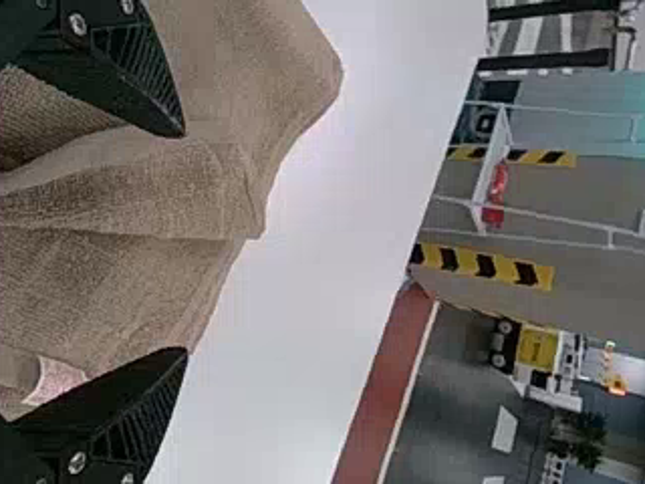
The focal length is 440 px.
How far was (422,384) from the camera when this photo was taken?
3.245 metres

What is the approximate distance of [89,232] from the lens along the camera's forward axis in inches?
8.69

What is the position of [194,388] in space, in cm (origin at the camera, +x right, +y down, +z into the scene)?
(-9.0, 10.4, 31.9)

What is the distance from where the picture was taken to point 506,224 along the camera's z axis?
2055 millimetres

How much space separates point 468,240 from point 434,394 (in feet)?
6.162

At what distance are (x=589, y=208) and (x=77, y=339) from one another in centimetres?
218.8

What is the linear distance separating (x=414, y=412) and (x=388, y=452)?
16.58 inches

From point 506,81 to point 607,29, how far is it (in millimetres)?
6931

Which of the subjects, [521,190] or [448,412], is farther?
[448,412]

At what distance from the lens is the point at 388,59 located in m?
0.456

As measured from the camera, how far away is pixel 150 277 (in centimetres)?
25.1

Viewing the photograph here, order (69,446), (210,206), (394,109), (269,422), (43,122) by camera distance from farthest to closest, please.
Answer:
(394,109) > (269,422) > (210,206) > (43,122) > (69,446)

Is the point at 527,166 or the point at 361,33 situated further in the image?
the point at 527,166

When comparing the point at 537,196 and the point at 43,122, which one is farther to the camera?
the point at 537,196

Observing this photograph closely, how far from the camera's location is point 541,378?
4583 mm

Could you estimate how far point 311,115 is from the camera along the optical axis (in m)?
0.321

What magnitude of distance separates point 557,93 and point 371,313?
7.414 feet

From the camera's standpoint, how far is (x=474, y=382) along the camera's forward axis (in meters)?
4.511

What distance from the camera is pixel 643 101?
2.005 metres

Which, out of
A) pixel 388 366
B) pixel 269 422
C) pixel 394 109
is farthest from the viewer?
pixel 388 366

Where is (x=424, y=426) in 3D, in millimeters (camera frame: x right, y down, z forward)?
(820, 1482, 3456)

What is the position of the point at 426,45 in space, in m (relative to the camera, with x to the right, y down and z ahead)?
(0.126, -0.238, 0.519)

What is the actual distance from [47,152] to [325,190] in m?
0.235
